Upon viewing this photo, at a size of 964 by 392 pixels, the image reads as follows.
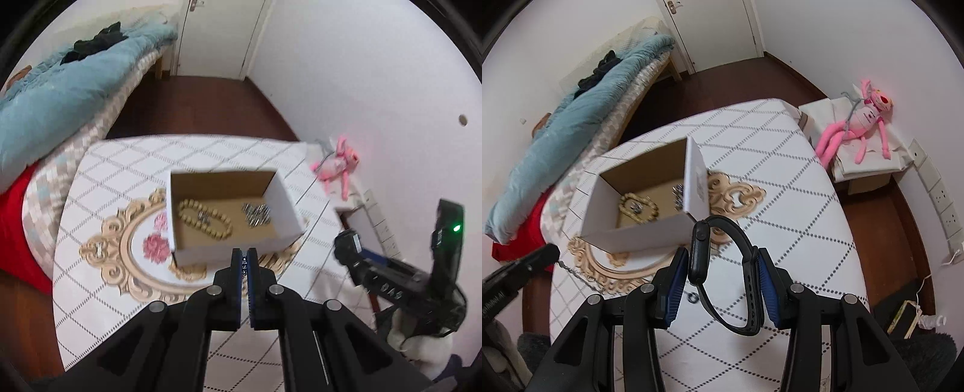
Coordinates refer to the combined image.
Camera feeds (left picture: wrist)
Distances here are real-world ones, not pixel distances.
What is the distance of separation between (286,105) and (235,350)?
1565 mm

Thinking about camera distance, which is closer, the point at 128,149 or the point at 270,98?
the point at 128,149

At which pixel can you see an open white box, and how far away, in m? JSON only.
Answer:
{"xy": [228, 211], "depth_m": 0.314}

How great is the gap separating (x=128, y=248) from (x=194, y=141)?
27.5 cm

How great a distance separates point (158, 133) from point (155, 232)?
1.011 m

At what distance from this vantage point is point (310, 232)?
1.102ft

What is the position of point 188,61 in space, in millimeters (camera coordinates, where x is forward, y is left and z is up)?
(1573, 620, 1646)

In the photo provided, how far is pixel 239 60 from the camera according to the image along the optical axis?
1.719 m

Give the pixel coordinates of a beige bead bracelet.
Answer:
[205,219]

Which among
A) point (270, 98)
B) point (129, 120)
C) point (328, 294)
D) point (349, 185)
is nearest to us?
point (328, 294)

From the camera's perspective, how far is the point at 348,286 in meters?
0.289

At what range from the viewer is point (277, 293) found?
0.247 feet

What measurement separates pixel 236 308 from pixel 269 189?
0.885 ft

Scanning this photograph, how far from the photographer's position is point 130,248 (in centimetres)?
23.1

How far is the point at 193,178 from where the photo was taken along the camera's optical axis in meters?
0.265

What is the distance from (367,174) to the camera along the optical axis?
2.447 feet

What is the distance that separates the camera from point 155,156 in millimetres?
342

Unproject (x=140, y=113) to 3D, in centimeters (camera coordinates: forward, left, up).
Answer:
(112.0, 77.1, 69.7)
